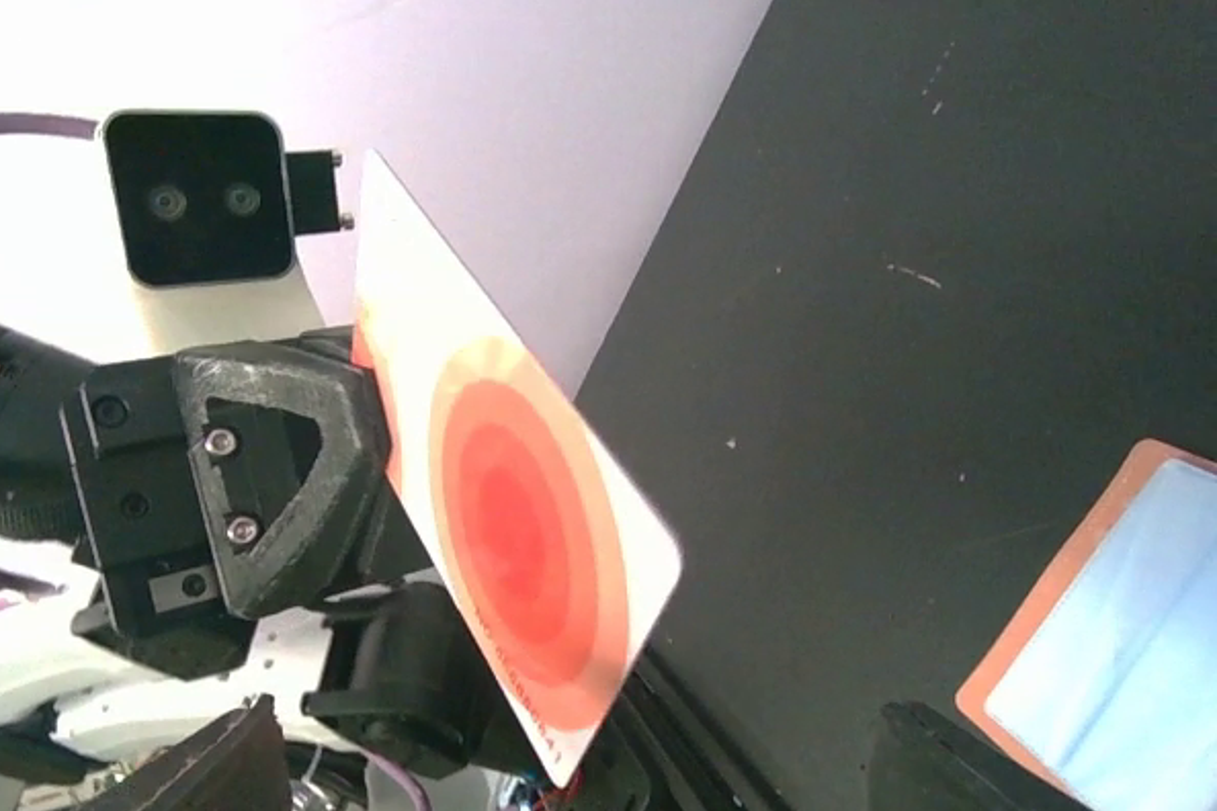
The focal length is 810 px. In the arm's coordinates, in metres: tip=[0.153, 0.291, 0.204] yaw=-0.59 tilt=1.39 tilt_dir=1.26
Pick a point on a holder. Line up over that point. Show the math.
Holder: at (1119, 656)
Spot straight below the gripper: right of the image
Error right in the image ~ -0.007 m
Error up in the image ~ 0.080 m
Image right, in the arm's axes = (cos(yaw), sin(yaw)) = (cos(-0.59), sin(-0.59)) = (0.831, -0.556)
Image up, in the arm's axes = (-sin(yaw), cos(yaw)) = (0.556, 0.831)
Move = error right * image right + error up * image up = -0.007 * (0.831, -0.556) + 0.080 * (0.556, 0.831) = (0.039, 0.070) m
Target = tip + move = (0.153, 0.291) + (0.039, 0.070) = (0.192, 0.361) m
Distance to move = sqrt(0.039**2 + 0.070**2) = 0.080 m
Lined up already (within 0.02 m)? 0.080 >= 0.02, so no
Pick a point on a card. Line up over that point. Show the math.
Card: at (521, 525)
Spot straight below the gripper: right of the image
Error right in the image ~ 0.003 m
Error up in the image ~ 0.027 m
Image right, in the arm's axes = (cos(yaw), sin(yaw)) = (cos(-0.59), sin(-0.59)) = (0.831, -0.556)
Image up, in the arm's axes = (-sin(yaw), cos(yaw)) = (0.556, 0.831)
Move = error right * image right + error up * image up = 0.003 * (0.831, -0.556) + 0.027 * (0.556, 0.831) = (0.018, 0.021) m
Target = tip + move = (0.153, 0.291) + (0.018, 0.021) = (0.171, 0.312) m
Distance to move = sqrt(0.018**2 + 0.021**2) = 0.028 m
Lined up already (within 0.02 m)? 0.028 >= 0.02, so no
